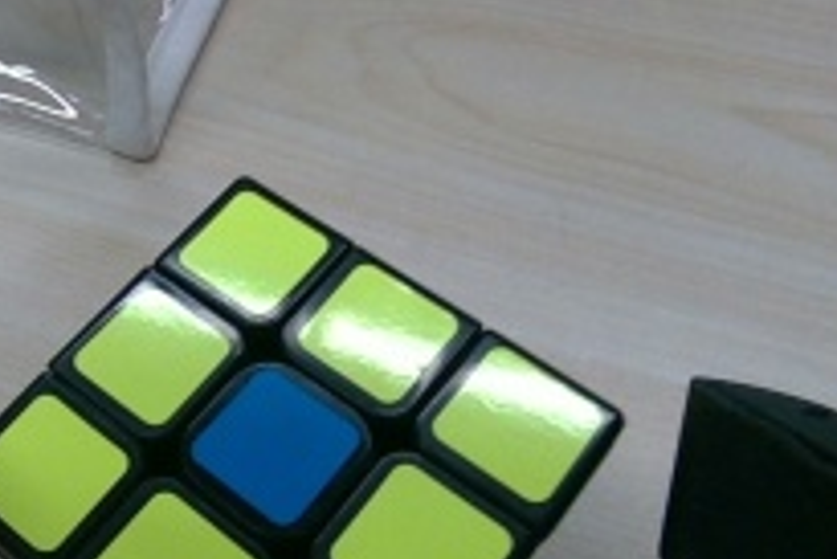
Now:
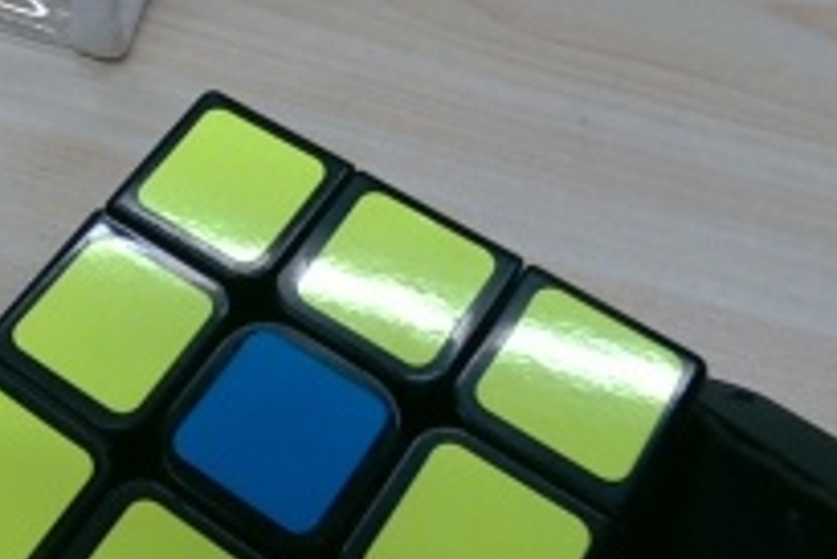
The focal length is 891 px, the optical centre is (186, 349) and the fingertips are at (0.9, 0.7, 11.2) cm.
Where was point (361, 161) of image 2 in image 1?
[358, 239]
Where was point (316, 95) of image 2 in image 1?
[322, 191]
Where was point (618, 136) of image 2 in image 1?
[593, 228]
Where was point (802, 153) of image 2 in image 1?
[761, 244]
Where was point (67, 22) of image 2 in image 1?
[104, 125]
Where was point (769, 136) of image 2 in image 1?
[731, 228]
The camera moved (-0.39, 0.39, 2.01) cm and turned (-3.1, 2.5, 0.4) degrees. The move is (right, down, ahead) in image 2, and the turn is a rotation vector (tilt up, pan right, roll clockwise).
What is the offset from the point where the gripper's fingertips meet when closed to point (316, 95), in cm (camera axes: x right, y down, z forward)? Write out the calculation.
Same point in image 1: (322, 191)
Lens distortion: small
With the camera's turn undone = (322, 191) rotated by (3.1, -2.5, -0.4) degrees = (282, 141)
Shift in y = 141 - 95 = 46 px
Pixels from centre = 141 - 349 = -208 px
Depth = (focal length * move down - pixels from centre * move ahead) / shift = (891 * 0.39 - (-208) * 2.01) / 46 = (347.49 - (-418.08)) / 46 = 765.57 / 46 = 16.6 cm
Right of the camera = (x - centre x) * depth / focal length = (316 - 186) * 16.6 / 891 = 2.4 cm
Down from the camera = (y - centre y) * depth / focal length = (95 - 349) * 16.6 / 891 = -4.7 cm
Offset = (right, down, depth) - fingertips = (2.4, -4.7, 16.6) - (0.9, 0.7, 11.2) = (1.5, -5.4, 5.4) cm
Between the fingers? no
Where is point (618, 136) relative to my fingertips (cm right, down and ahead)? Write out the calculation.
Same point in image 1: (593, 228)
Lens distortion: small
With the camera's turn undone = (593, 228) rotated by (3.1, -2.5, -0.4) degrees = (549, 179)
Shift in x = 549 - 618 = -69 px
Pixels from centre = 549 - 186 = 363 px
Depth = (focal length * move right - pixels from centre * move ahead) / shift = (891 * (-0.39) - 363 * 2.01) / (-69) = (-347.49 - 729.63) / (-69) = -1077.12 / (-69) = 15.6 cm
Right of the camera = (x - centre x) * depth / focal length = (618 - 186) * 15.6 / 891 = 7.6 cm
Down from the camera = (y - centre y) * depth / focal length = (136 - 349) * 15.6 / 891 = -3.7 cm
Offset = (right, down, depth) - fingertips = (7.6, -3.7, 15.6) - (0.9, 0.7, 11.2) = (6.7, -4.4, 4.4) cm
Between the fingers? no
